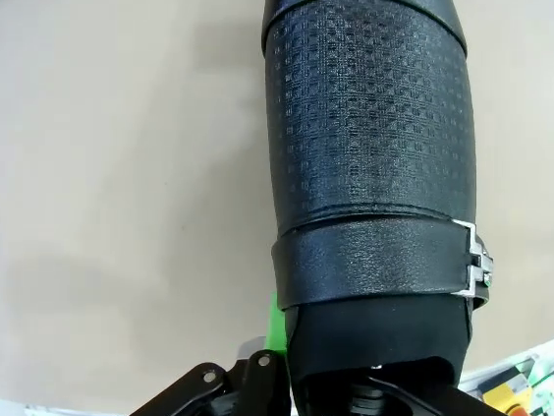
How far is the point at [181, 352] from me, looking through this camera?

8.2in.

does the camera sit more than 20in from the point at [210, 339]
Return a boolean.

False

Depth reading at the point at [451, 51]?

3.9in.

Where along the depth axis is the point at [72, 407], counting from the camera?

8.9in.

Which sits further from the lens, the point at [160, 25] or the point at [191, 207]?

The point at [191, 207].

